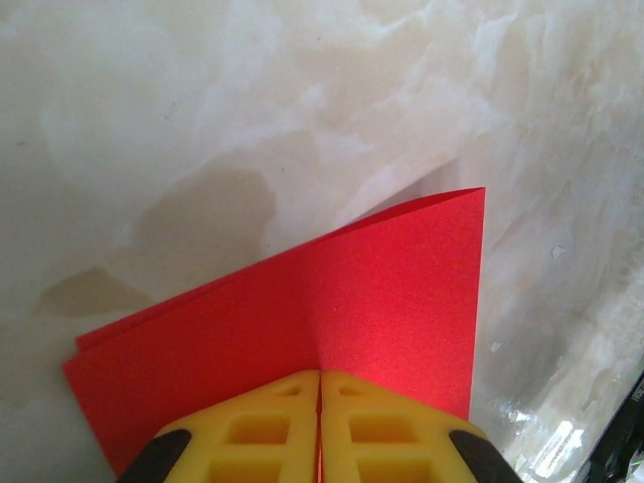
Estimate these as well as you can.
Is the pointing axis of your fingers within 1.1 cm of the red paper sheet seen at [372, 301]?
No.
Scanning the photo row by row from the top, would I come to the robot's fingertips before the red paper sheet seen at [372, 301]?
No.
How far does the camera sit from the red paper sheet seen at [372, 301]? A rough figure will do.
10 cm.
